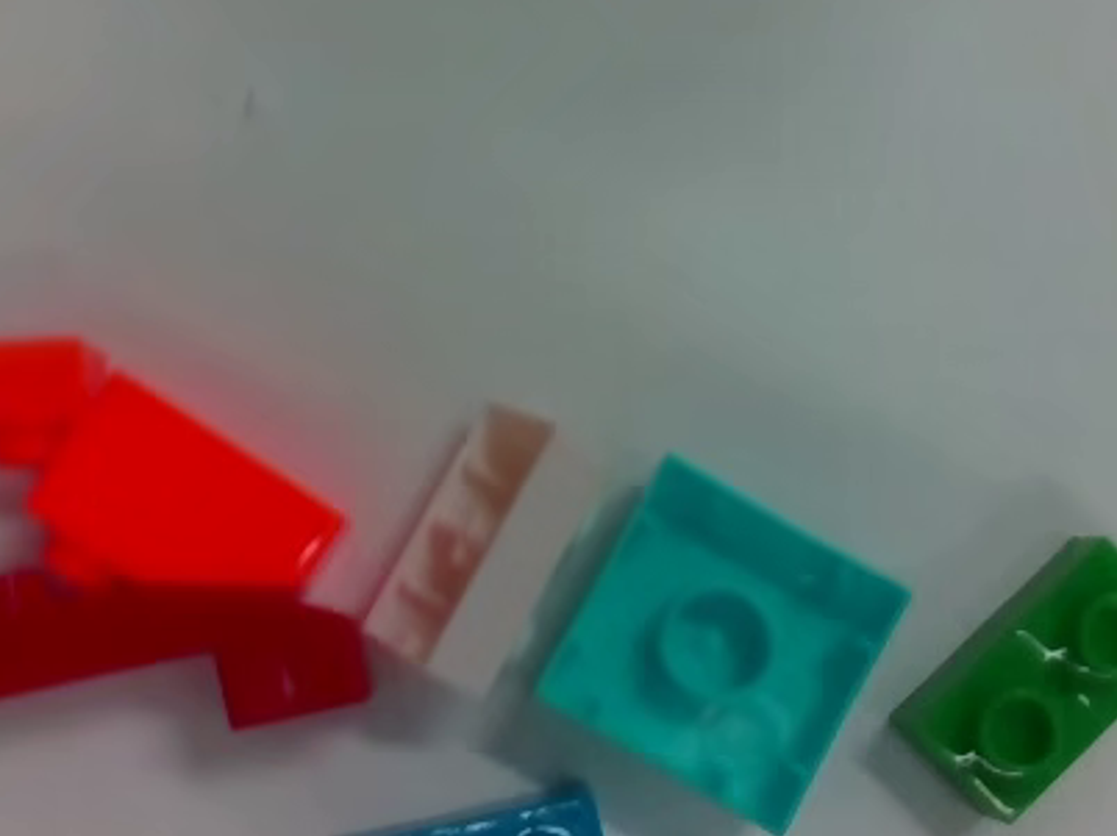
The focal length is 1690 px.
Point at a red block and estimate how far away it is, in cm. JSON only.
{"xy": [134, 495], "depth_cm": 18.9}
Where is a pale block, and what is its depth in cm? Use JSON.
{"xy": [459, 540], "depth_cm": 19.6}
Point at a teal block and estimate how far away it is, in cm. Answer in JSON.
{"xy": [718, 640], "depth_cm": 19.3}
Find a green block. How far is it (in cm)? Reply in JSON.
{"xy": [1043, 679], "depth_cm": 19.3}
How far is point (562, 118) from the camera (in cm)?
21.1
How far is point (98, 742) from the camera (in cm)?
20.0
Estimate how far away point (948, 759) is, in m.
0.19
